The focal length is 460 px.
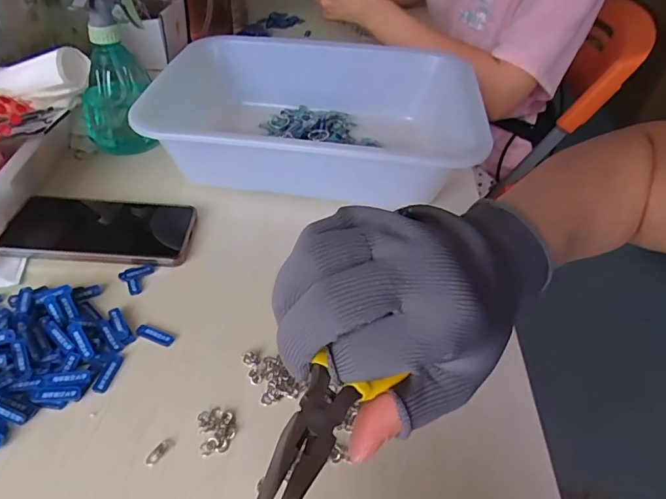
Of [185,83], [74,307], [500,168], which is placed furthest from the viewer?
[500,168]

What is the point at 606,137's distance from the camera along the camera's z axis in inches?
13.42

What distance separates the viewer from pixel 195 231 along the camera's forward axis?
420 mm

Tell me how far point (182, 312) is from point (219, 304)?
0.030 metres

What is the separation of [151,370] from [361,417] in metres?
0.194

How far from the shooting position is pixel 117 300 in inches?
13.99

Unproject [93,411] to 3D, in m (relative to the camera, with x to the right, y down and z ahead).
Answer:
(-0.156, 0.105, 0.287)

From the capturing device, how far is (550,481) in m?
0.289

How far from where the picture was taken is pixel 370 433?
0.179 meters

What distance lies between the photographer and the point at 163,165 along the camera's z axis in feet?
1.635

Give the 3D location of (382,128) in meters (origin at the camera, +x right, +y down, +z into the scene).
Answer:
(0.059, -0.148, 0.577)

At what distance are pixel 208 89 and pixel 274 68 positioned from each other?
10.3 cm

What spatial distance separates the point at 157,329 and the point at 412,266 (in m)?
0.235

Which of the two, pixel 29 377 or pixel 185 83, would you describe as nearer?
pixel 29 377

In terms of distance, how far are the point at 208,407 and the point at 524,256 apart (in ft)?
0.686

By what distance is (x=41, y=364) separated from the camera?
11.77 inches

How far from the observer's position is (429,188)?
0.440 m

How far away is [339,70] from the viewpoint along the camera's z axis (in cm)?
60.2

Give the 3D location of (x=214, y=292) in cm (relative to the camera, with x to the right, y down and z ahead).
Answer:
(-9.5, 3.4, 36.3)

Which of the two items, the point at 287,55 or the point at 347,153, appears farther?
the point at 287,55

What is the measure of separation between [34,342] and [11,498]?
9.9 cm

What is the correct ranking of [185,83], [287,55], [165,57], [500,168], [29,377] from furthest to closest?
[500,168]
[165,57]
[287,55]
[185,83]
[29,377]

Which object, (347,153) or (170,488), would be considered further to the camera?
(347,153)
